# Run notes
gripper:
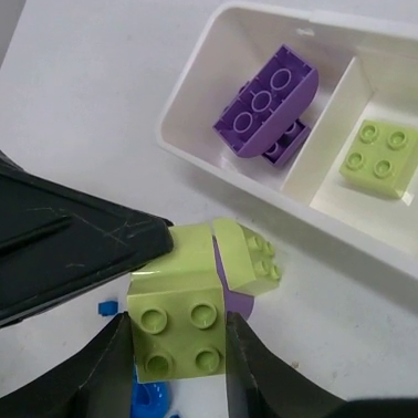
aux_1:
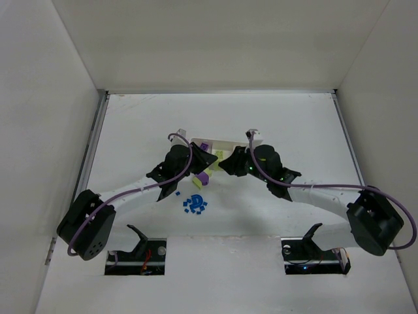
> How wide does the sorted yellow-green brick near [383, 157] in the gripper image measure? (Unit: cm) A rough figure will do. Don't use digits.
Three centimetres.
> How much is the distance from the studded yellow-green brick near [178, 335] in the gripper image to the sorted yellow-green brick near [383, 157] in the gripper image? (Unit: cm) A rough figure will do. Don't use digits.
Fifteen centimetres.
